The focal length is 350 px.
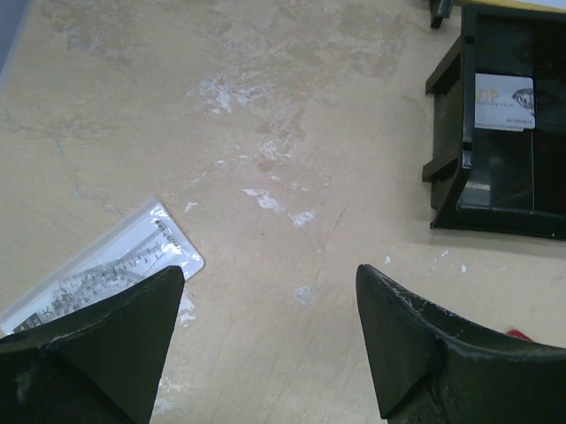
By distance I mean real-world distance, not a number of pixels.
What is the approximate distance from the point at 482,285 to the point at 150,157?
336 mm

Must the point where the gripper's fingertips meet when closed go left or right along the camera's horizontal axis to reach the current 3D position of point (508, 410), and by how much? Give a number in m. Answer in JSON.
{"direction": "right", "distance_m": 0.044}

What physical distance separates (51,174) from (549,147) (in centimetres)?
47.7

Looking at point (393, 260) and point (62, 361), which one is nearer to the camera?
point (62, 361)

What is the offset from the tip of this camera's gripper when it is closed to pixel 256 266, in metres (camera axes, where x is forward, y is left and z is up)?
(0.168, 0.020, -0.022)

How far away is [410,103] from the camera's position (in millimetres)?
344

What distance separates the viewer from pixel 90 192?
0.327 meters

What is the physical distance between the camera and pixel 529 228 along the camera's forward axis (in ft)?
0.955

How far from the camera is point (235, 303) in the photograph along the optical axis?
1.021ft

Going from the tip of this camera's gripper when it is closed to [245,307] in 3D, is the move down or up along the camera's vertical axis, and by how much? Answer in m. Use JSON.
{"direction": "down", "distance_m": 0.059}

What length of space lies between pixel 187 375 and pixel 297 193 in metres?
0.192

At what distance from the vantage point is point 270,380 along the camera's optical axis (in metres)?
0.301

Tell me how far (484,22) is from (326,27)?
147 millimetres

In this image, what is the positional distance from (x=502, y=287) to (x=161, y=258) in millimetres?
316

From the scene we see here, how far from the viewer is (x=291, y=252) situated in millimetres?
319

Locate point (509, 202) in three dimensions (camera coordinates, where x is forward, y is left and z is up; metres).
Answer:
(0.326, -0.213, 0.012)

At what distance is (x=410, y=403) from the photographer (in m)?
0.086

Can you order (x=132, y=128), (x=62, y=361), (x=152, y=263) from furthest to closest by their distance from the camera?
(x=132, y=128)
(x=152, y=263)
(x=62, y=361)

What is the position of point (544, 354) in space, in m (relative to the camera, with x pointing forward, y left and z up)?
(0.044, -0.033, -0.018)

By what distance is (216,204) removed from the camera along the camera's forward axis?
0.326 m

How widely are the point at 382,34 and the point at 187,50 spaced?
204 millimetres

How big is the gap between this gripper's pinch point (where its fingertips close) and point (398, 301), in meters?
0.063

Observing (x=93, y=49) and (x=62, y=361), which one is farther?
(x=93, y=49)

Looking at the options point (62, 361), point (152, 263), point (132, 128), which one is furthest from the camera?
point (132, 128)

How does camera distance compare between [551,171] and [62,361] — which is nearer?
[62,361]

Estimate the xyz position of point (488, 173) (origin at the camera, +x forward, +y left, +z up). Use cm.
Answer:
(33.1, -19.5, 4.0)

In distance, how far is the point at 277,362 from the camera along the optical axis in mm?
303
